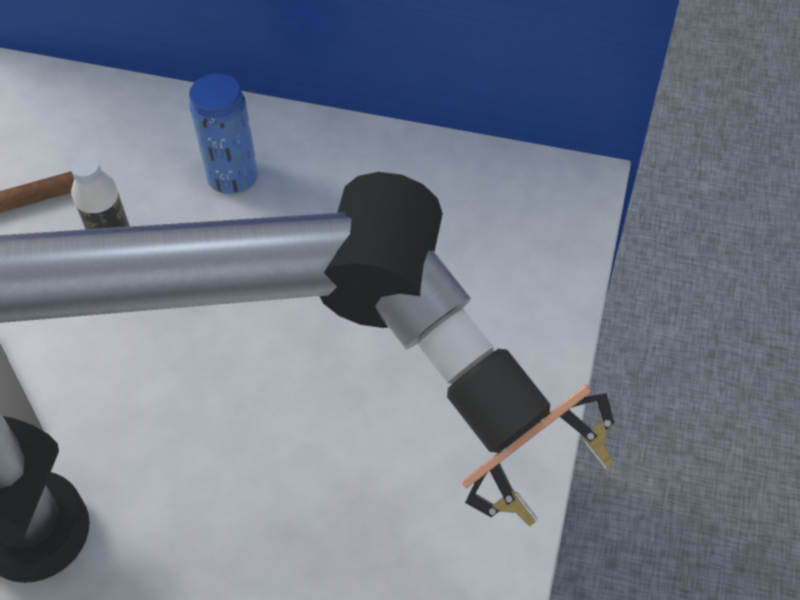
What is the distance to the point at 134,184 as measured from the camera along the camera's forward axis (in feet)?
4.337

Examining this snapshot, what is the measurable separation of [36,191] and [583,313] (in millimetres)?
655

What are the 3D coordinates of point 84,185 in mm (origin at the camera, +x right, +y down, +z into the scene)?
(-342, -124, 1178)

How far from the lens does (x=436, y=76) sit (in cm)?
130.2

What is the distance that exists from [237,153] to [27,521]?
0.493 metres

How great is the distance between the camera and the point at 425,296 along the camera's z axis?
774mm

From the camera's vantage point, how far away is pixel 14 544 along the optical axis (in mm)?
1012

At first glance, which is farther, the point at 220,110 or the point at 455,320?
the point at 220,110

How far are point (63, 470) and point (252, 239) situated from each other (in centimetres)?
46.9

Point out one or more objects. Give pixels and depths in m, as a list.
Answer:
- bottle (96,195): 1.186 m

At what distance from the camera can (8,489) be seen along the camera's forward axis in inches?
36.58

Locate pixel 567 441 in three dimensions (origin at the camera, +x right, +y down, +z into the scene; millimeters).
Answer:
(172, 145, 1114)

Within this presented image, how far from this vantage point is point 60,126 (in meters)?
1.379

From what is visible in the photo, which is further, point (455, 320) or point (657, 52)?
point (657, 52)

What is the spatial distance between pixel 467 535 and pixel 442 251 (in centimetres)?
34.8

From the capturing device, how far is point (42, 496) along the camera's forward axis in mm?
993

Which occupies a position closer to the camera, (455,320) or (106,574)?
(455,320)

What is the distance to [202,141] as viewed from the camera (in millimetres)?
1239
